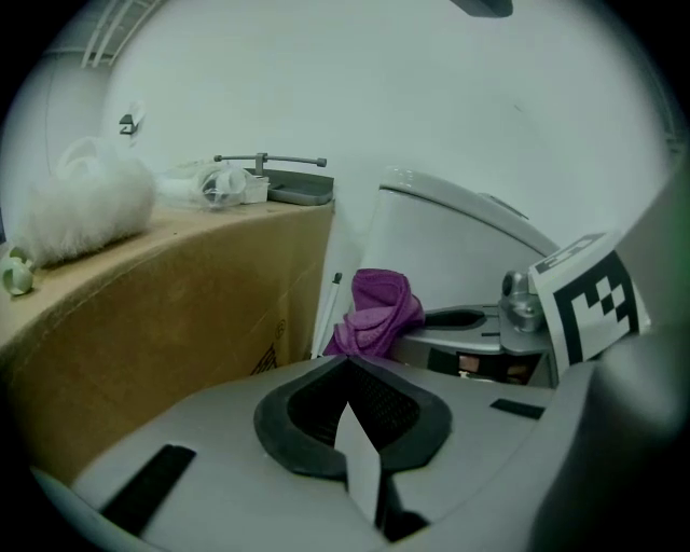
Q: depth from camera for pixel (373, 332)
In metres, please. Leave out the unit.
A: 0.13
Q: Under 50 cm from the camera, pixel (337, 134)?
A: yes
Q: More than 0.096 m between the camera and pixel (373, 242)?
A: yes
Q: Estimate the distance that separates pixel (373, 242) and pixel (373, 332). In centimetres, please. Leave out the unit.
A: 11
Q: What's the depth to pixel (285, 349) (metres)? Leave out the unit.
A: 0.29
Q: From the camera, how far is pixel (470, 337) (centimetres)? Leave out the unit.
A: 9
